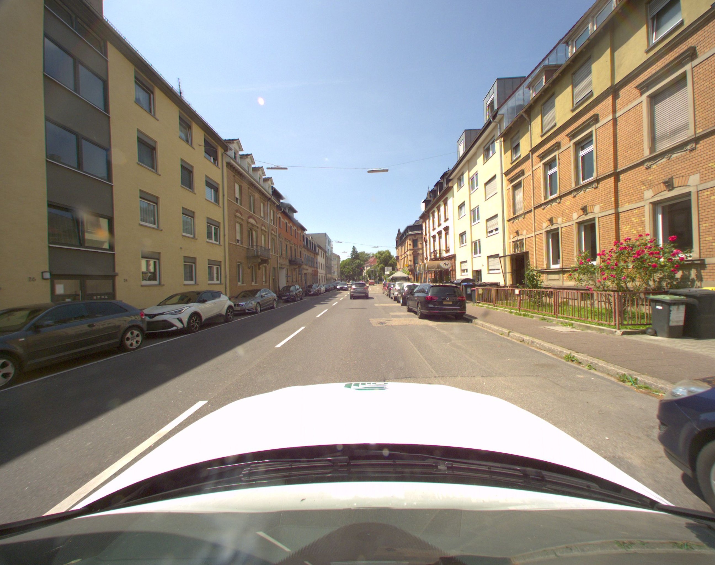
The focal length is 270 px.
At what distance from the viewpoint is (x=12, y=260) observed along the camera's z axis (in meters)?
7.75

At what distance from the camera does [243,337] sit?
26.3 feet

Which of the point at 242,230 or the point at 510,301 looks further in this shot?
the point at 242,230

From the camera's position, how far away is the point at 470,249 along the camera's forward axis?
2355 cm

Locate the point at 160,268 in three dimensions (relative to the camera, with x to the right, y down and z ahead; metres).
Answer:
(-10.22, -0.62, 13.52)

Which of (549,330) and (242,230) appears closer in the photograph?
(549,330)

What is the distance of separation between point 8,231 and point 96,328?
509 cm

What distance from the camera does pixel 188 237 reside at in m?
15.7

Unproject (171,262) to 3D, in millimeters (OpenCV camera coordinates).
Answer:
(-10181, -971, 14268)

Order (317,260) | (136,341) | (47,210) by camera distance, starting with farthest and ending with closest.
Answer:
(317,260) → (47,210) → (136,341)

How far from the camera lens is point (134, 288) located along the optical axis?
11.9 m

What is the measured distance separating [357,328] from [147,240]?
37.1ft

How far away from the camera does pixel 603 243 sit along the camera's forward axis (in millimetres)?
10132

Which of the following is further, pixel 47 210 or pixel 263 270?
pixel 263 270

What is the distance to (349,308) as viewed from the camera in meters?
15.9

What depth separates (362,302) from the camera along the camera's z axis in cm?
2015

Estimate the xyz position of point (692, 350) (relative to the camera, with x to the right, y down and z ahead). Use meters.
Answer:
(6.05, 1.26, 4.91)

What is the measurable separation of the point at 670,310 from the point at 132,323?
42.3 ft

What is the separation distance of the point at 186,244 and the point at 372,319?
12.0 metres

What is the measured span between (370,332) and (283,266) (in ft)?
92.6

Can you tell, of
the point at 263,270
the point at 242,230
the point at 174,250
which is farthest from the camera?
the point at 263,270

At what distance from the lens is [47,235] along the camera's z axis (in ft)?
28.3

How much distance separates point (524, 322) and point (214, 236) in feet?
64.0
